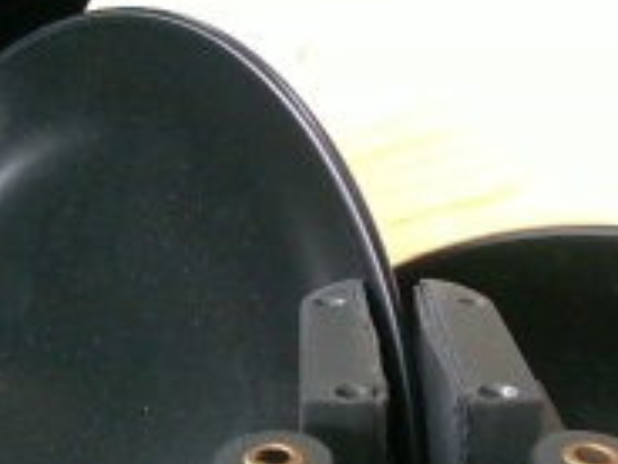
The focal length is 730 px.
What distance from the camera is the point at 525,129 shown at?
22.5cm

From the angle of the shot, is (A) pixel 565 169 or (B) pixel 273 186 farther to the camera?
(A) pixel 565 169

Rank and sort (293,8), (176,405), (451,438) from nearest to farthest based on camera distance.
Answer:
(451,438) → (176,405) → (293,8)

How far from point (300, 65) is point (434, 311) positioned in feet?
0.870

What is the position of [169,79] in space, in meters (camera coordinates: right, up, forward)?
(-0.033, 0.036, 0.178)

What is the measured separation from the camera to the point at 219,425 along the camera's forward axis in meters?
0.147

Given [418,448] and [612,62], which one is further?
[612,62]

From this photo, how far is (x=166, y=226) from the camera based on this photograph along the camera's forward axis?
176 millimetres

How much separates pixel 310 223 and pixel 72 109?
0.318 feet

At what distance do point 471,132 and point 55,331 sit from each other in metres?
0.142

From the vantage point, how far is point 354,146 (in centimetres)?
28.3

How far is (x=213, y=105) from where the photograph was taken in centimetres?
16.9

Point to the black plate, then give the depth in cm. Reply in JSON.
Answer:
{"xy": [105, 284], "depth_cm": 18.5}

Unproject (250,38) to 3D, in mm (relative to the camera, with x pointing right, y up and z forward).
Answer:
(-31, 102, 401)

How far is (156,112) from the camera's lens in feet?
0.604

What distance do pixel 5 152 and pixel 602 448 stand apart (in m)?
0.194

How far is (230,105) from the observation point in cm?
16.5

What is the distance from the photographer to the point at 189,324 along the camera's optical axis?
0.164m
